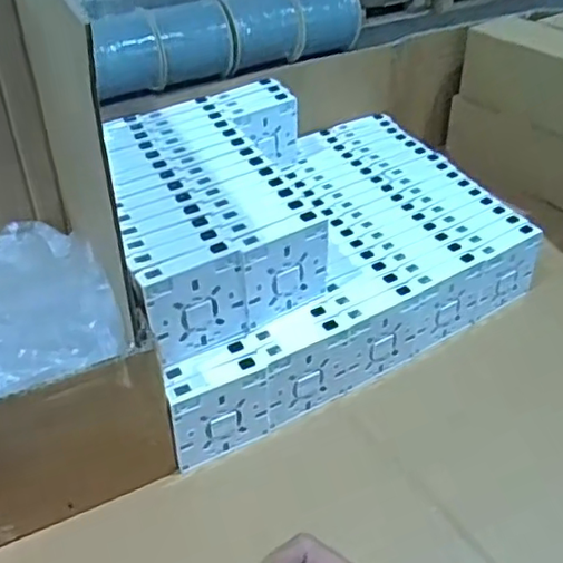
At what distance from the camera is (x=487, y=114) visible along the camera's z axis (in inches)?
37.01

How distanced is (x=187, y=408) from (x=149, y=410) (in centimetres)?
3.5

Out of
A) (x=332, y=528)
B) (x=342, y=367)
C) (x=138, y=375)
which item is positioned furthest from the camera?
(x=342, y=367)

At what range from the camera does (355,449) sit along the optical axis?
59.7 centimetres

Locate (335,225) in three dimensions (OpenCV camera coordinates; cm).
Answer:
(5.8, -6.0, 73.6)

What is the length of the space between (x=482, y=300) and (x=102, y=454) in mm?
413

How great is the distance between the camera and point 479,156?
975 mm

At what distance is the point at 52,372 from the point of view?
0.473m

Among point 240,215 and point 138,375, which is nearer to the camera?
point 138,375

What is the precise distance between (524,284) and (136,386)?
0.452 m

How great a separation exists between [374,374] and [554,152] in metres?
0.418

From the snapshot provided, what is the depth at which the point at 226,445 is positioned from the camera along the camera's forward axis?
0.605m

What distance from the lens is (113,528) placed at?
53.5 centimetres

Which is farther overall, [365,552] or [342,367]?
[342,367]

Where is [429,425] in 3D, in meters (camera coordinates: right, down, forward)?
(0.143, 0.139, 0.660)

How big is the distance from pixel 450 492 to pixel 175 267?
0.341 m

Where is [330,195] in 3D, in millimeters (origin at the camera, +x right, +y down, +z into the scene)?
(56, -98, 780)

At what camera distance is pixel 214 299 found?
0.568m

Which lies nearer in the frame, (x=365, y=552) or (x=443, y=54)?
(x=365, y=552)

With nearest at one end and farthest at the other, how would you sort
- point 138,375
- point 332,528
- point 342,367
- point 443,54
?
point 138,375 → point 332,528 → point 342,367 → point 443,54

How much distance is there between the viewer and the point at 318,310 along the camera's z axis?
623mm

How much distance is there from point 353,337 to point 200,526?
0.207m

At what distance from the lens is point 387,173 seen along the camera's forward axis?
2.684 feet
